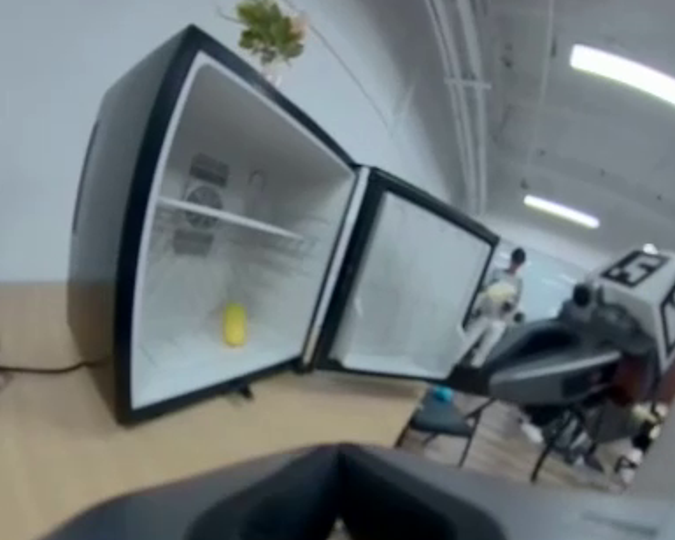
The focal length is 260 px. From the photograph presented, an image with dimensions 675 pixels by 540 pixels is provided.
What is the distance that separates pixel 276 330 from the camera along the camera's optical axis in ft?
1.97

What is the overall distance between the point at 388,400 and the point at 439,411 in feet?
3.12

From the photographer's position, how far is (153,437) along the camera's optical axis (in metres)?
0.27

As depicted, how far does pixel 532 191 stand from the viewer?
3.93 meters

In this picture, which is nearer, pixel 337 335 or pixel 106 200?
pixel 106 200

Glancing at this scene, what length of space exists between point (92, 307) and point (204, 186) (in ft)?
0.96

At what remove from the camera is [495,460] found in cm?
151.3

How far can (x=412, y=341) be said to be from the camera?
0.64 metres

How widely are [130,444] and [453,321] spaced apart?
2.369ft

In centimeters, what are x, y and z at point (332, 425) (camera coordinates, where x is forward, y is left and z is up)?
(42.8, 0.9, -28.2)

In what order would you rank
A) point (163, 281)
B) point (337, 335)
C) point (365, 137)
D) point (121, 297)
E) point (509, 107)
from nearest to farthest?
1. point (121, 297)
2. point (163, 281)
3. point (337, 335)
4. point (365, 137)
5. point (509, 107)

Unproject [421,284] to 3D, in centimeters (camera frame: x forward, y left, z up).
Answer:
(61.4, -20.0, -3.3)

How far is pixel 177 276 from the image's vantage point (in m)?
0.48

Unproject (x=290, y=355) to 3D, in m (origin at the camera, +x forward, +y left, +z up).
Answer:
(0.547, 0.104, -0.183)

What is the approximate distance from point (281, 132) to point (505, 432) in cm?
290.7

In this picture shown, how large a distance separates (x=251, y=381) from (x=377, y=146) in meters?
2.02

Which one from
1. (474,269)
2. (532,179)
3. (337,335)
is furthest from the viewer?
(532,179)

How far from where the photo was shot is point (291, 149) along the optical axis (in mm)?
460

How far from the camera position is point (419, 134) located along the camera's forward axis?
8.699 feet

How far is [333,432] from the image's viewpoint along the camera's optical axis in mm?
410

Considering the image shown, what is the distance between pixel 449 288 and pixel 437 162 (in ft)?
11.23

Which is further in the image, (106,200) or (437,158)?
(437,158)

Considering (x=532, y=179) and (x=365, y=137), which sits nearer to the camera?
(x=365, y=137)
